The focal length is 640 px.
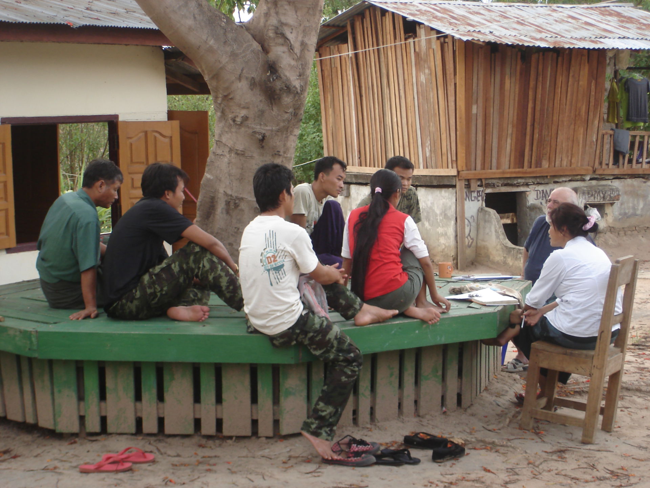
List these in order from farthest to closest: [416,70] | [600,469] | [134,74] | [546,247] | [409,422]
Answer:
[416,70] → [134,74] → [546,247] → [409,422] → [600,469]

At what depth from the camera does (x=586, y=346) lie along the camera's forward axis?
13.5 feet

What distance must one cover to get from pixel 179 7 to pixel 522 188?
8.29 meters

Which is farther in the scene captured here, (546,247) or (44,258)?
(546,247)

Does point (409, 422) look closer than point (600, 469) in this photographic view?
No

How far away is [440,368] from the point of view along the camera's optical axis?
4551 mm

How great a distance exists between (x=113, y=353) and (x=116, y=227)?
0.82 meters

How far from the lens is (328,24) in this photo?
12188mm

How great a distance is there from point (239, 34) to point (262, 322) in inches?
98.1

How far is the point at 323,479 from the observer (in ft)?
11.5

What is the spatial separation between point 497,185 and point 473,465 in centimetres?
817

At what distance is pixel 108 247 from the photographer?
4.16m

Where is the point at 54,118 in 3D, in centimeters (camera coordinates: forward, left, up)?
(639, 271, 126)

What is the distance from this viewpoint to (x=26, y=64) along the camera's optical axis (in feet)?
20.4

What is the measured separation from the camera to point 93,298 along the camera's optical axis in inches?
164

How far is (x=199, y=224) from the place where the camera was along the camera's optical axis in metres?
5.30

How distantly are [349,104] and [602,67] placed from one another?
15.8ft

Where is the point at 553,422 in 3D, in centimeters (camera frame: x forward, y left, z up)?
(443, -159, -124)

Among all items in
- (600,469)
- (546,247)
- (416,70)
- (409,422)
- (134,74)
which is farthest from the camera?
(416,70)

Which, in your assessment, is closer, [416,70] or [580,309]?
[580,309]

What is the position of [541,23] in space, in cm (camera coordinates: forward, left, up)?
(1159, -394, 401)

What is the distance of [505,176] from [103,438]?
879 centimetres

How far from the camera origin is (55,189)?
929cm
